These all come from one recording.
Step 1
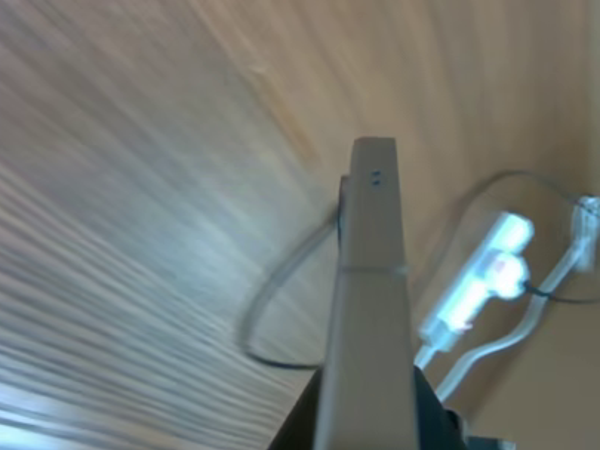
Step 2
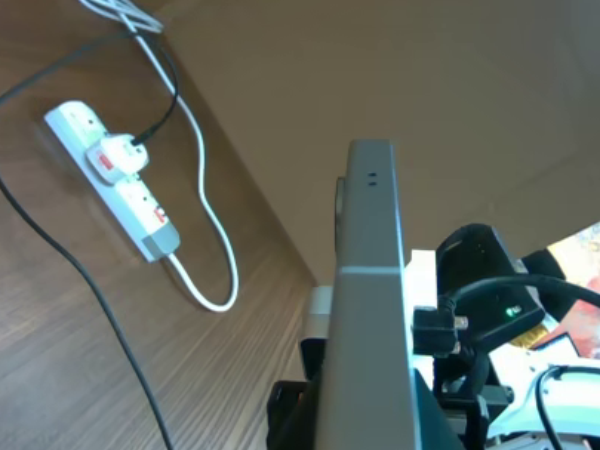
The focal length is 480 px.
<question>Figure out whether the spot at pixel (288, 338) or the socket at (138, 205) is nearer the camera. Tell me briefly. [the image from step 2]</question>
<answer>The socket at (138, 205), I think.</answer>
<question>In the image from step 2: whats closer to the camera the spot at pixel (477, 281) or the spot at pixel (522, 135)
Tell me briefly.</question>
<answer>Should be the spot at pixel (477, 281).</answer>
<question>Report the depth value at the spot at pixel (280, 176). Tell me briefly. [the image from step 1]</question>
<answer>I'd estimate 35 cm.</answer>
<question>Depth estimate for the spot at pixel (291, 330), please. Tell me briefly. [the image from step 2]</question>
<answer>The depth is 83 cm.</answer>
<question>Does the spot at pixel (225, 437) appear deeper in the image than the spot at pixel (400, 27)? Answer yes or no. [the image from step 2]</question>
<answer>no</answer>
